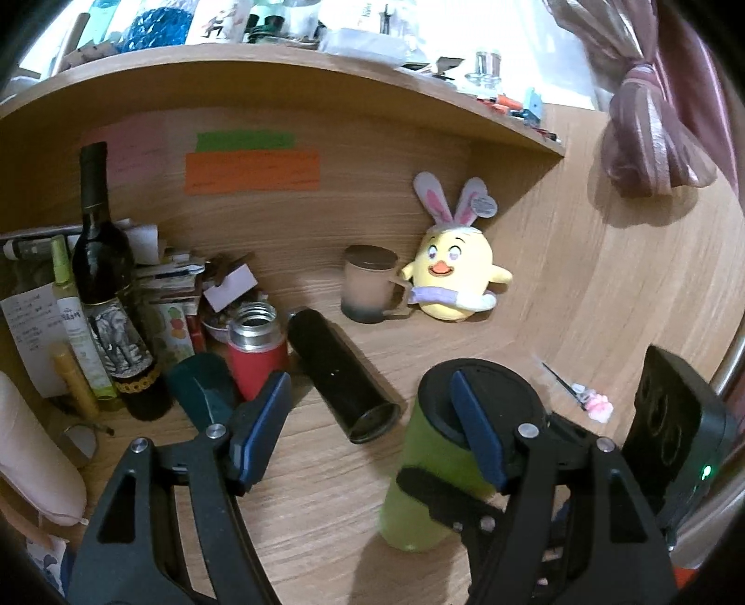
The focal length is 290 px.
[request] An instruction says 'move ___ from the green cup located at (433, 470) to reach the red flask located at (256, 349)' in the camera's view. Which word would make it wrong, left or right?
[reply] right
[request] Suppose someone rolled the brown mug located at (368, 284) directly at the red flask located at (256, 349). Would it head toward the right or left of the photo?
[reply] left
